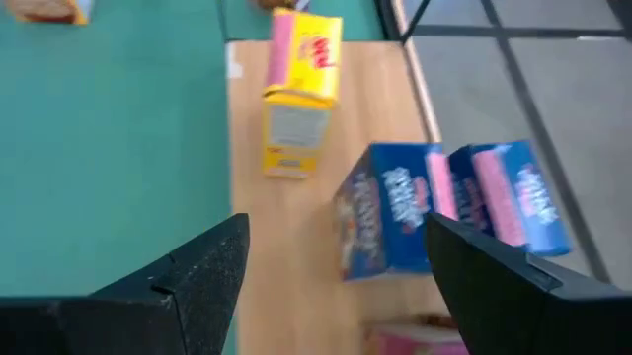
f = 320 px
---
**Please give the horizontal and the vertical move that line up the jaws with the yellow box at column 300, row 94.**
0.7 inches to the left; 1.4 inches up

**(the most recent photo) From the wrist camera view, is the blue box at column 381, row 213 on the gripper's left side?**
Nope

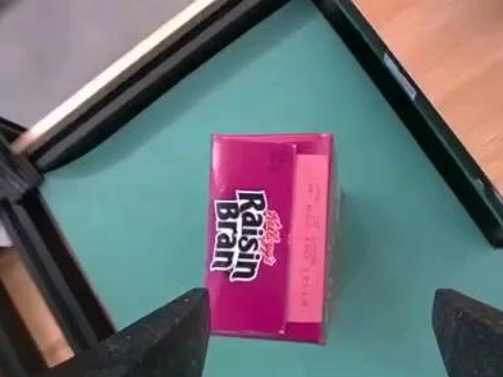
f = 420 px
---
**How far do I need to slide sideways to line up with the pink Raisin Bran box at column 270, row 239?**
0.6 inches to the left

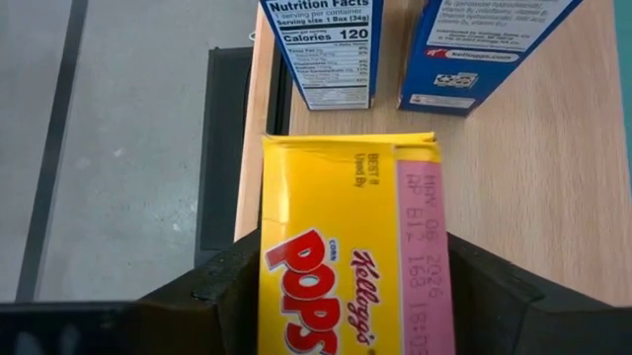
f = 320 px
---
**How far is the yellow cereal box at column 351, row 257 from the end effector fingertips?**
1.7 inches

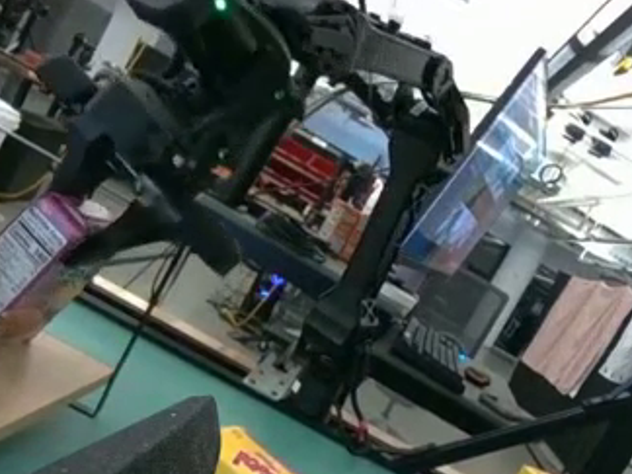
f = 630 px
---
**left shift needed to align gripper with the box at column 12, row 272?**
Yep

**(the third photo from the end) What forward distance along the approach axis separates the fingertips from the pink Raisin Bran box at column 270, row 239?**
1.2 inches

